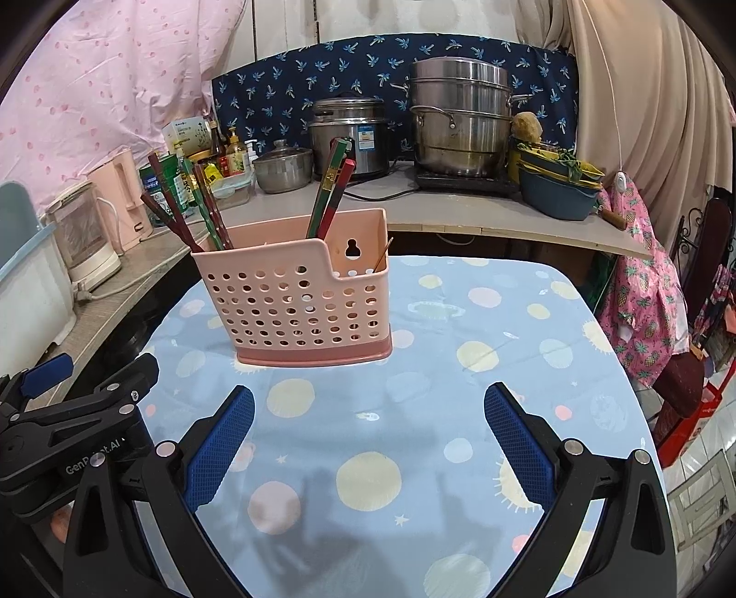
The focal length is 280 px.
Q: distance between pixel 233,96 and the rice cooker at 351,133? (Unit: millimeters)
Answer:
~669 mm
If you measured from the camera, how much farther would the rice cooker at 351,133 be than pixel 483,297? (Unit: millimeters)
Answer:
~309 mm
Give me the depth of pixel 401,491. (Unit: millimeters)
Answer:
~193 mm
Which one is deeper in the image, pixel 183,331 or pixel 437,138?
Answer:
Pixel 437,138
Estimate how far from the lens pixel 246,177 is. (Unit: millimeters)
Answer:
~718 mm
